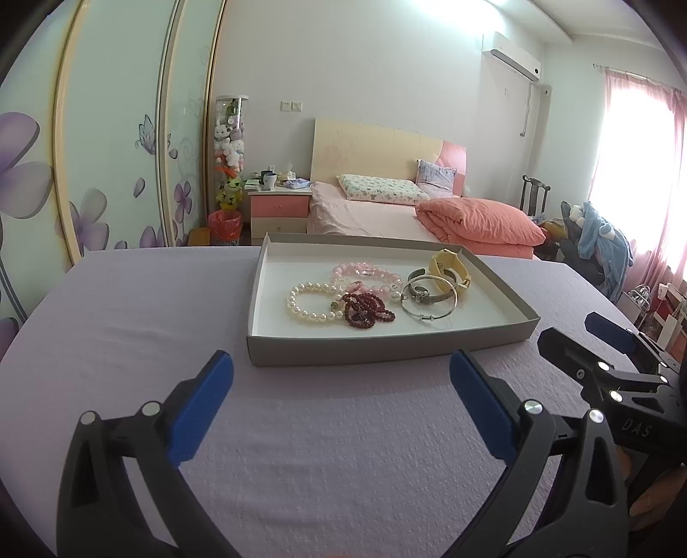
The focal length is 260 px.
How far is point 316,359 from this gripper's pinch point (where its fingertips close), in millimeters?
87

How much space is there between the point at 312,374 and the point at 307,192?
178.0cm

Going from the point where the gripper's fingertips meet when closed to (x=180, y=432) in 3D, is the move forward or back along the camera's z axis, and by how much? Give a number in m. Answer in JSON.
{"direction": "back", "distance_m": 0.078}

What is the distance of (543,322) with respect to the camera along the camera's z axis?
311 millimetres

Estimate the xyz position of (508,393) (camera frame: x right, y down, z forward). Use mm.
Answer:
(53, 36, 66)

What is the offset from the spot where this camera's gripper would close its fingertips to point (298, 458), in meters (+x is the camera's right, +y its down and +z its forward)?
(-0.029, 0.084, 0.014)

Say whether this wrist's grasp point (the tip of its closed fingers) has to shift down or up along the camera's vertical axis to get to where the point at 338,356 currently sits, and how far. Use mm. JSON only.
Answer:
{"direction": "down", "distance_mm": 28}

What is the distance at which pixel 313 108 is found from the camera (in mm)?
1794

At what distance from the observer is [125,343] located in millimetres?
191

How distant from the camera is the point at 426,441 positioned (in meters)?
0.163

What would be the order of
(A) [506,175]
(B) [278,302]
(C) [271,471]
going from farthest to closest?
(A) [506,175], (B) [278,302], (C) [271,471]

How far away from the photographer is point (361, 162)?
2055 millimetres

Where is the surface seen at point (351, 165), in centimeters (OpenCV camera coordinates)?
(7.7, -95.8, 204.9)

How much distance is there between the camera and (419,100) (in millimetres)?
1896

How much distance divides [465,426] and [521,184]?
3.461m

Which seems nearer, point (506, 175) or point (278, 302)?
point (278, 302)

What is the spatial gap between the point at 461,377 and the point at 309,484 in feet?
0.395

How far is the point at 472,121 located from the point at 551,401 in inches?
109.26

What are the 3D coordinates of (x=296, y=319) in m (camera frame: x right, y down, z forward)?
(-0.046, 0.040, 0.263)

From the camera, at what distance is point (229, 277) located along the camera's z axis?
313 mm

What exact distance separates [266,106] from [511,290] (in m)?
2.136

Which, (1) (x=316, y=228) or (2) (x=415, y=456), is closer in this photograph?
(2) (x=415, y=456)

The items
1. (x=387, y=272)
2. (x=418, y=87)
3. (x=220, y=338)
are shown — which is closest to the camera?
(x=220, y=338)

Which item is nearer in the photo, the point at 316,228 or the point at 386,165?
the point at 316,228

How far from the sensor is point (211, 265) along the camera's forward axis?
33.2cm

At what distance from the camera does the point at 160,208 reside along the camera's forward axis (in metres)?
1.129

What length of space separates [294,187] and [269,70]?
3.412 ft
